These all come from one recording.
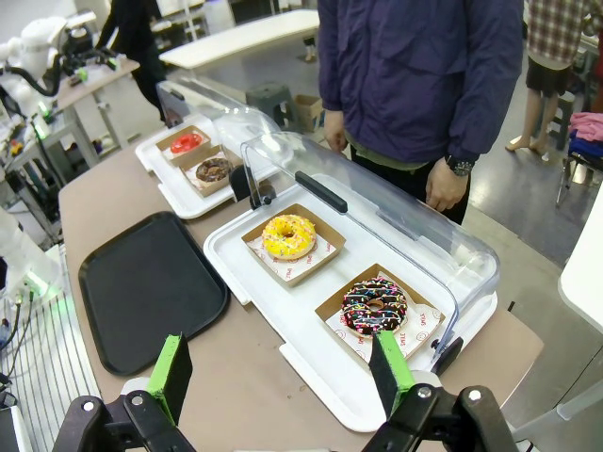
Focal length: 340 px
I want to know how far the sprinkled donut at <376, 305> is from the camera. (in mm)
around 452 millimeters
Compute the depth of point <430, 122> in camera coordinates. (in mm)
around 546 millimeters
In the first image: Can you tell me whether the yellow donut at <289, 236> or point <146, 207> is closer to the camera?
the yellow donut at <289, 236>
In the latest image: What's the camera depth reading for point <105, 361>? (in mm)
around 485 millimeters
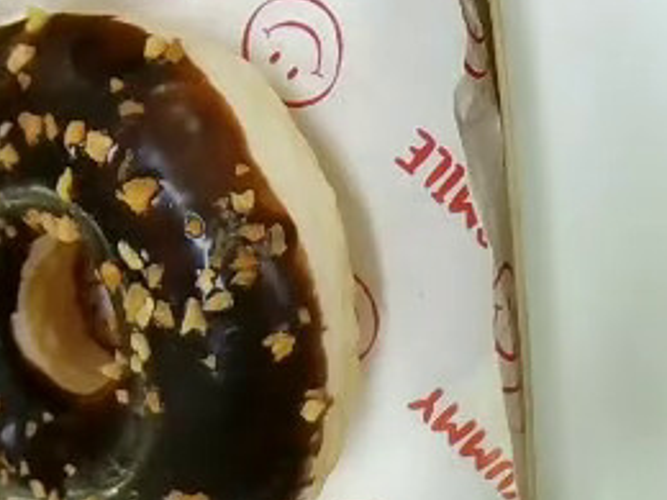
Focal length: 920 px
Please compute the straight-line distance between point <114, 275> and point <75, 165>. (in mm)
around 17 millimeters
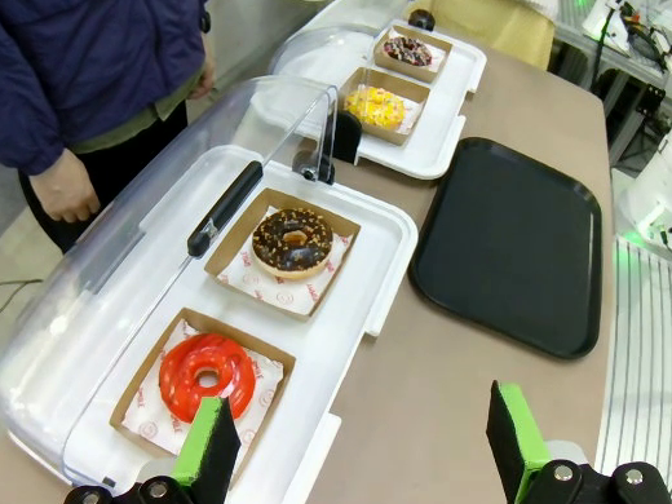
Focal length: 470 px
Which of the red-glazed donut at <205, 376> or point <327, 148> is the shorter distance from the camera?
the red-glazed donut at <205, 376>
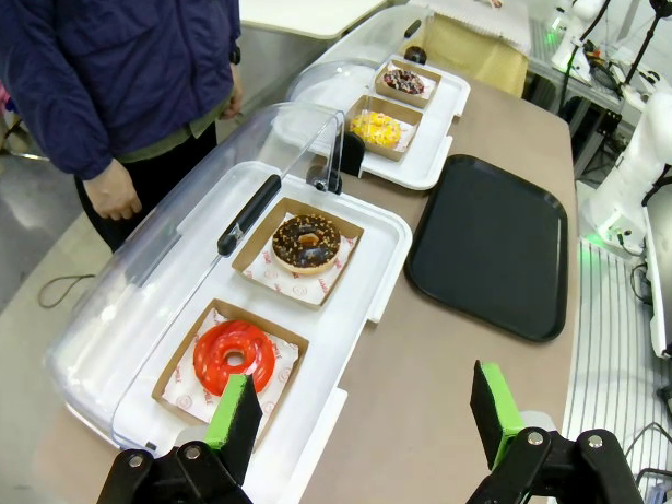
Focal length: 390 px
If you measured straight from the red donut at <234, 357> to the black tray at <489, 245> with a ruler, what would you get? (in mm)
around 427 millimeters
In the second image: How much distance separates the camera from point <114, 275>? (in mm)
around 134 millimeters
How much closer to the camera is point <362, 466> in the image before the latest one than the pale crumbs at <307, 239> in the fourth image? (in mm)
124 millimeters
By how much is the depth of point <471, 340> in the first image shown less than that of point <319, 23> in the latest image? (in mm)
682 millimeters
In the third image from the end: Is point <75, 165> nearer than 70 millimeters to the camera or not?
no
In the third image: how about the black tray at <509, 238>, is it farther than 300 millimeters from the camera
yes
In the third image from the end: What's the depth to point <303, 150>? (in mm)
around 145 millimeters
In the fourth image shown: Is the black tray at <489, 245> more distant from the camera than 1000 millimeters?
no
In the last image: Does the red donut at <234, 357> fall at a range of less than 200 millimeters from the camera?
no
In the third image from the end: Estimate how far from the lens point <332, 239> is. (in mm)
around 142 millimeters
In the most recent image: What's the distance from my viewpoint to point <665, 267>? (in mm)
around 692 millimeters
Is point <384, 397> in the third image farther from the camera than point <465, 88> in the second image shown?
yes
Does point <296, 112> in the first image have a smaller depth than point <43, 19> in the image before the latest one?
no
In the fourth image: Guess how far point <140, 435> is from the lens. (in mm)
around 371 millimeters
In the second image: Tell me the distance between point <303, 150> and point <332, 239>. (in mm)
around 15 millimeters
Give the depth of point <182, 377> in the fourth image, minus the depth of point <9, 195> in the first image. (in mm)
-1290 millimeters
